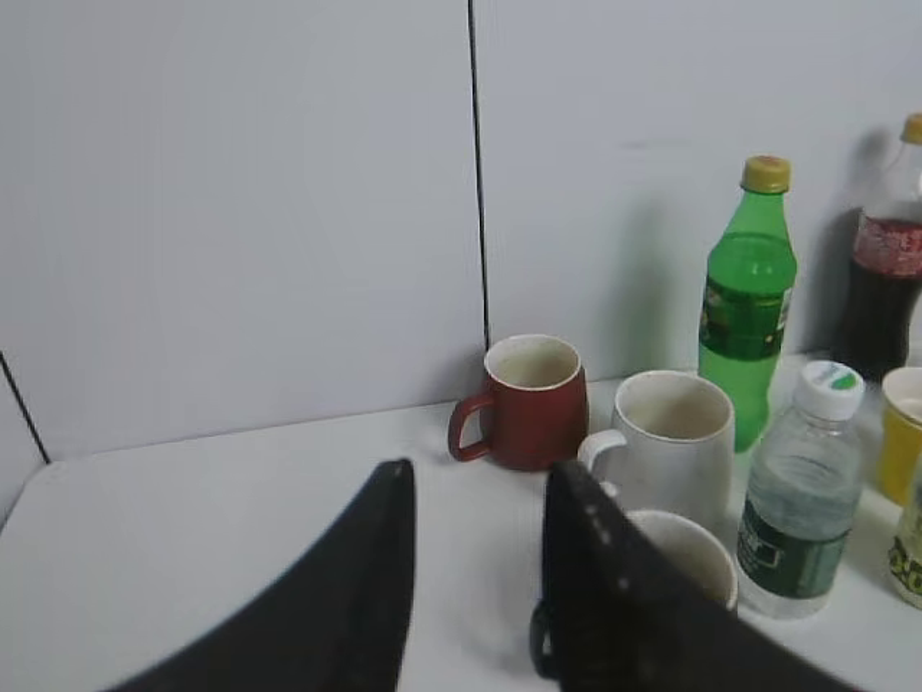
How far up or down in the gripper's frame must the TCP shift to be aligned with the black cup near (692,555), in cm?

20.2cm down

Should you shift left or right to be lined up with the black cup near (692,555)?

right

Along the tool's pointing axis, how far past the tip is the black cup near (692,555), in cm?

24.2cm

